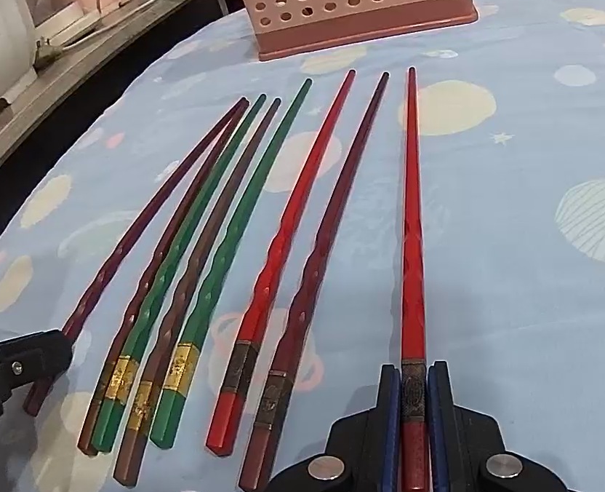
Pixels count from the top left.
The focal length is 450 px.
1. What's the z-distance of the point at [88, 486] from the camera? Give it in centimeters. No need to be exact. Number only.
14
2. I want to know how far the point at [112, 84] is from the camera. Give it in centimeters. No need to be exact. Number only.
49
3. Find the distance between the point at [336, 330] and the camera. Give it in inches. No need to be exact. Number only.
6
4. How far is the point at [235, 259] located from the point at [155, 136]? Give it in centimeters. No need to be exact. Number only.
18
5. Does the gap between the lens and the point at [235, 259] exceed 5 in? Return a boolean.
true
